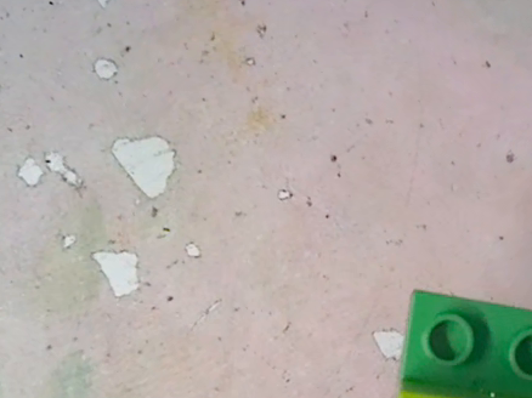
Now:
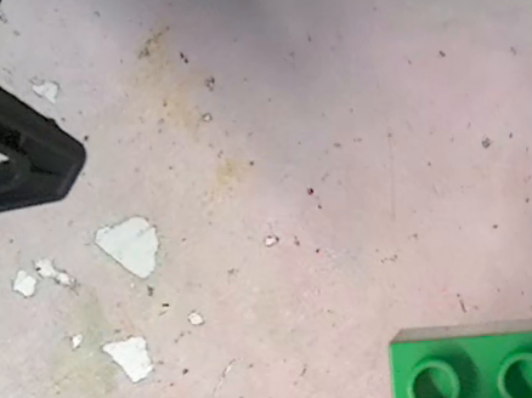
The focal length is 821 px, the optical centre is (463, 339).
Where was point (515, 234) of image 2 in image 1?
[518, 251]
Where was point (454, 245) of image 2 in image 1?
[459, 246]
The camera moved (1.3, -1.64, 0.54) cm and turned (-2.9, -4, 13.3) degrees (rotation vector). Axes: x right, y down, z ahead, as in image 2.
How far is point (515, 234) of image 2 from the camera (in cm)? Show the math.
In image 1: (518, 251)
Lens distortion: small, but non-square pixels can throw off triangulation
Depth by eye ≈ 28.8 cm
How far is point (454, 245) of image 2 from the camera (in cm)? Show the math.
In image 1: (459, 246)
Lens distortion: small, but non-square pixels can throw off triangulation
Depth by eye ≈ 28.7 cm
